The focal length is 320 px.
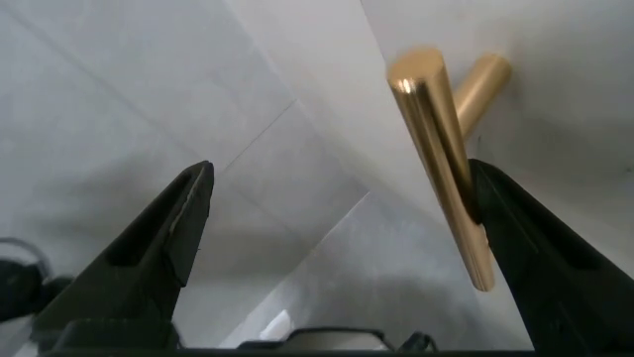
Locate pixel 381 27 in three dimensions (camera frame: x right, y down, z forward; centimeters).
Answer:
(5.0, -11.3, 24.3)

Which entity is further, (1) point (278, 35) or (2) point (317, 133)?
(2) point (317, 133)

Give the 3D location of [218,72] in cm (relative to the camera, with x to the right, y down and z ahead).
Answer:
(-15.4, -16.7, 51.7)

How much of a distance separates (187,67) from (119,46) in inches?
3.56

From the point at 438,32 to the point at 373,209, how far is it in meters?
0.695

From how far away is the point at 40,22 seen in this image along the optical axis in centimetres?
37.9

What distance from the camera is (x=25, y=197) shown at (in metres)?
0.477

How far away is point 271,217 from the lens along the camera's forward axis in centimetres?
75.6

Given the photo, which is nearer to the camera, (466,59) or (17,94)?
(466,59)

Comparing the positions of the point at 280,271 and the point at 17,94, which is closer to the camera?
the point at 17,94

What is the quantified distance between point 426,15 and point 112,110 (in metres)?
0.453

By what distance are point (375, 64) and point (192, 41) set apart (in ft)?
1.014

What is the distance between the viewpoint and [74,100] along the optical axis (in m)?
0.441

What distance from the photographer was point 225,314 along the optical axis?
852 mm

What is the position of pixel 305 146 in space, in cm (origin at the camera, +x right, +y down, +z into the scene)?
(-2.1, -6.8, 69.5)

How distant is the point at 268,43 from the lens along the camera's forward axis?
0.491 metres

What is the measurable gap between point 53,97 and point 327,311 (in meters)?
0.676

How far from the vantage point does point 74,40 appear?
1.327 ft

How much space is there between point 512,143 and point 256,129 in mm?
462

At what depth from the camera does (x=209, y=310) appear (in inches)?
32.07

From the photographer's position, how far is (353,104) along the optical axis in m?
0.424

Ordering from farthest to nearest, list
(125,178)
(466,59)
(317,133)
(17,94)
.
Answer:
(317,133) > (125,178) > (17,94) > (466,59)

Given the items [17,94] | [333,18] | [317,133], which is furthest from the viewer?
[317,133]
